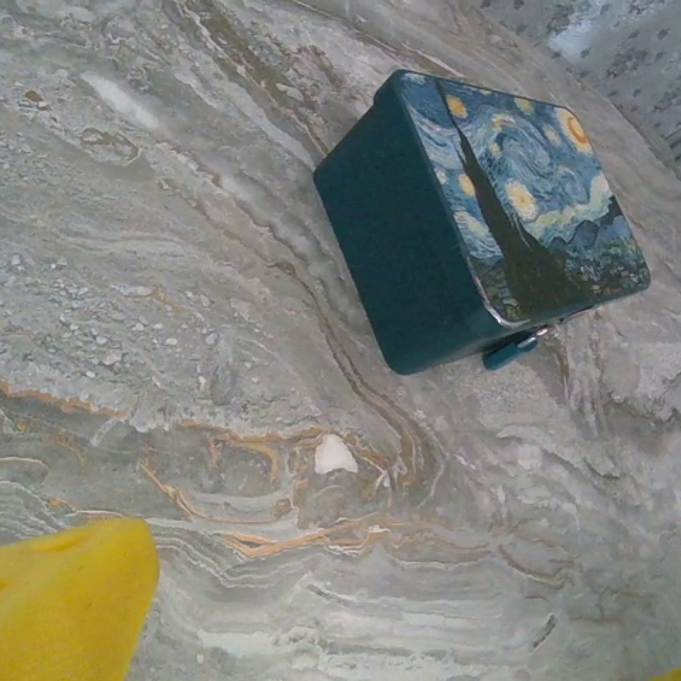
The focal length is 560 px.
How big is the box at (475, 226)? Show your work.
Actual span ≈ 15.6 cm
Opposite edges: (400, 69), (532, 344)
Span in pixels = √((532 − 400)² + (344 − 69)²) = 305 px
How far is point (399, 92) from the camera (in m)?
0.244
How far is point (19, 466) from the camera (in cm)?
17.1
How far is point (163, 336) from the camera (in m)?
0.215
